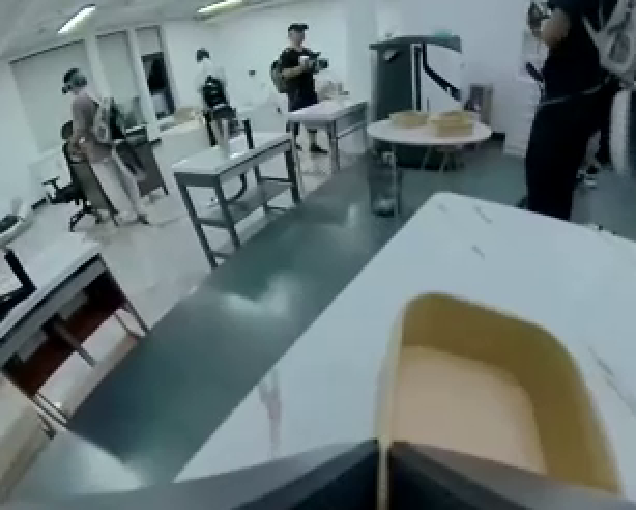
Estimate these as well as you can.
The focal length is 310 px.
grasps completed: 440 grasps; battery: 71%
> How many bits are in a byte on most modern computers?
Eight bits
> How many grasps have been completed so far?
440 grasps have been completed.
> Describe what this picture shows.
It shows a bright room where several people stand among work tables, with an empty tan container on a white tabletop close to the camera.
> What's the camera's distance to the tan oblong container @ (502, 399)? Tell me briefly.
14.8 centimetres from the camera.
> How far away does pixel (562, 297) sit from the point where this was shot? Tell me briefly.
25.2 centimetres or so.
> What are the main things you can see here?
People, tables, tan containers, a chair
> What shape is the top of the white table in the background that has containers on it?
Round
